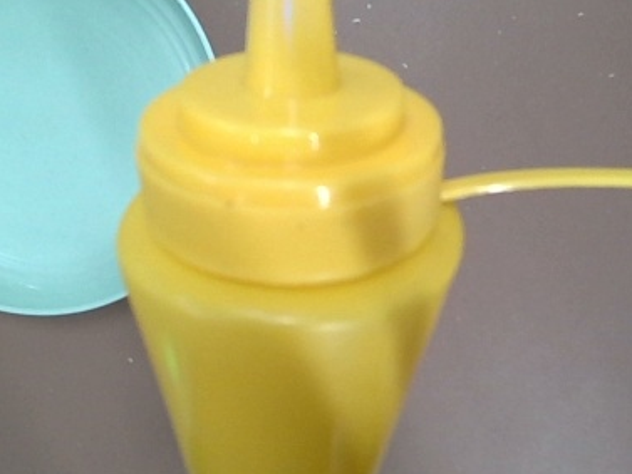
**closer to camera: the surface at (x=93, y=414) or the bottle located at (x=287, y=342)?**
the bottle located at (x=287, y=342)

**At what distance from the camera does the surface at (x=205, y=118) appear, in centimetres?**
about 6.9 centimetres

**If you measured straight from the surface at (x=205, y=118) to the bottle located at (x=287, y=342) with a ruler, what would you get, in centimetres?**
about 2.5 centimetres

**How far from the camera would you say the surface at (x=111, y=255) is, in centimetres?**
about 35.8 centimetres

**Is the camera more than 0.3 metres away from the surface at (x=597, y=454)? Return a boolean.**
true

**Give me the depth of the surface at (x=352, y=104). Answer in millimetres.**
about 72 millimetres

